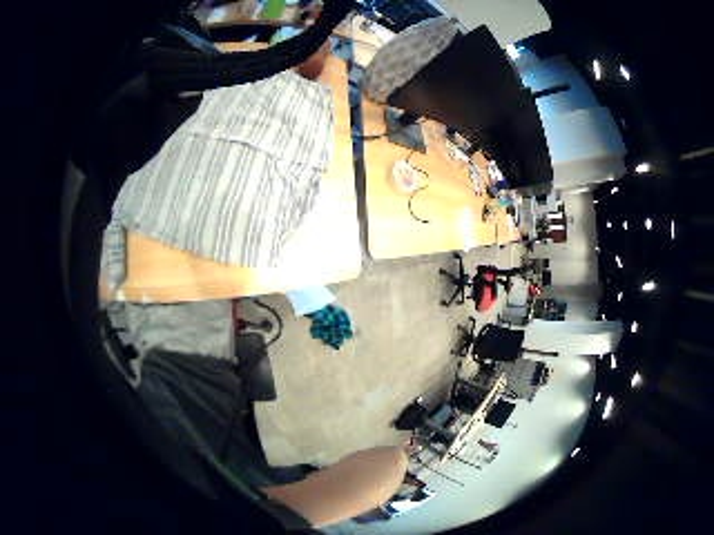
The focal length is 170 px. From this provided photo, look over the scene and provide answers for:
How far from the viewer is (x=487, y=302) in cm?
161.2

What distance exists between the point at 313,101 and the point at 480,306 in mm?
2150

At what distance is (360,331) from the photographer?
4.508 feet

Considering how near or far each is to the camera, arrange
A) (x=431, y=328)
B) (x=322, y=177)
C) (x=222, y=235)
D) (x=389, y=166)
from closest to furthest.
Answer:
(x=222, y=235) < (x=322, y=177) < (x=389, y=166) < (x=431, y=328)

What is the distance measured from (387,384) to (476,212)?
1.865 m

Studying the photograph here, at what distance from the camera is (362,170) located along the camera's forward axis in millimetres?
519

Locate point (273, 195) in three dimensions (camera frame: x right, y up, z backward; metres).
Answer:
(-0.179, 0.100, -0.324)

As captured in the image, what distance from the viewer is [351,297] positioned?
4.426 feet

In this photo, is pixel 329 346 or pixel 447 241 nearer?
pixel 447 241

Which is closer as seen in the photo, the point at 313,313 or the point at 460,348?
the point at 313,313

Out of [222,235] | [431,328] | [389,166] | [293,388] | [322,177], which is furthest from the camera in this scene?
[431,328]

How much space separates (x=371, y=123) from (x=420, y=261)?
1.535 m

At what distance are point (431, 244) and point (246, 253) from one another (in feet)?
2.055

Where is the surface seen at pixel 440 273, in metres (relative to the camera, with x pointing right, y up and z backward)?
(0.986, -0.364, -1.991)

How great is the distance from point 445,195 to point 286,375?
1.577 m

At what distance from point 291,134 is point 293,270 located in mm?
309

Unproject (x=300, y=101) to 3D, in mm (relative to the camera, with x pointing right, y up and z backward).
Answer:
(-150, 353, -333)

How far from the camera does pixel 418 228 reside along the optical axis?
2.042ft

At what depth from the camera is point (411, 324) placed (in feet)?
5.588

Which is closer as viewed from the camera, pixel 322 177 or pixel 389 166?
pixel 322 177

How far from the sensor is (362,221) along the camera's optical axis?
528mm

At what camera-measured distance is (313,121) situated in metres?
0.361

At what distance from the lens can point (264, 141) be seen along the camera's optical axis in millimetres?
308
